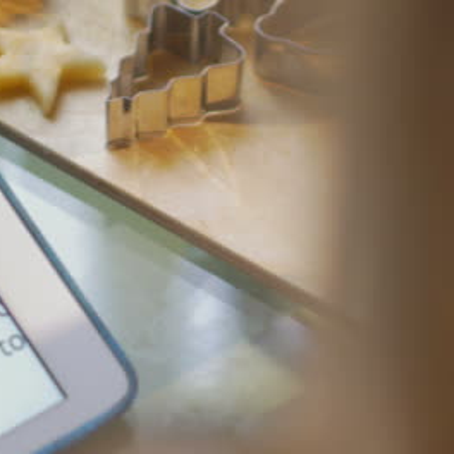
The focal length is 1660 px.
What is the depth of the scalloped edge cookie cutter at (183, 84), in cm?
68.0
